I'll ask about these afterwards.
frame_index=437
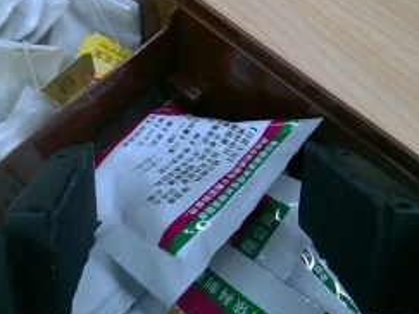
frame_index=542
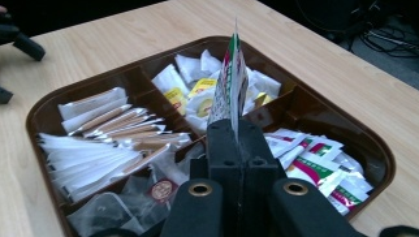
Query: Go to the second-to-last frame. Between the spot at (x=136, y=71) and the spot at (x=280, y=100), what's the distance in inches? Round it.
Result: About 2 inches apart.
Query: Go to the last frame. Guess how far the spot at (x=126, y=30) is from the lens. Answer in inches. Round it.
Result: Around 19 inches.
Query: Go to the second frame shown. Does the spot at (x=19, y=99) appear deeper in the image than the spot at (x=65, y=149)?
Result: yes
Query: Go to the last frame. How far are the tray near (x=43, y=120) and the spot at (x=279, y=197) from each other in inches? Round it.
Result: About 11 inches.
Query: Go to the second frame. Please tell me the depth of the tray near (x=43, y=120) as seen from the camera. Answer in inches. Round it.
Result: I'd say 11 inches.
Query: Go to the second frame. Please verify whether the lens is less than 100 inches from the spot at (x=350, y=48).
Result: yes
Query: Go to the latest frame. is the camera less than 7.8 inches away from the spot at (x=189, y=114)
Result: no
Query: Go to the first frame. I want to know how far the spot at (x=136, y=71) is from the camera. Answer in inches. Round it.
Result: About 5 inches.
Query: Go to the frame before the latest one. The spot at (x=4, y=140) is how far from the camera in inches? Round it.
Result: 4 inches.
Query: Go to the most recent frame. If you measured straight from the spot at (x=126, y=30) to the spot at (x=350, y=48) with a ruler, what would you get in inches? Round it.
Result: My estimate is 60 inches.
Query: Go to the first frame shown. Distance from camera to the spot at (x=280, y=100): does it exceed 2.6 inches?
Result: yes
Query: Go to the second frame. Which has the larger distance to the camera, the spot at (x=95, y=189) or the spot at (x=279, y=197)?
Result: It would be the spot at (x=95, y=189).
